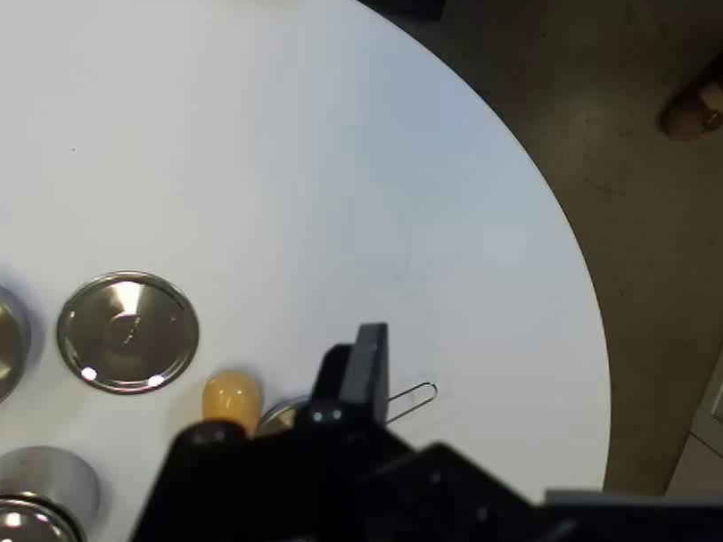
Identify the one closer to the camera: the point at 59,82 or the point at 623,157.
It looks like the point at 59,82 is nearer.

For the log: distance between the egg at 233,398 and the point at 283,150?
approx 19.4 centimeters

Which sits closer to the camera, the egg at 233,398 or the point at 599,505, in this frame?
Going with the point at 599,505.

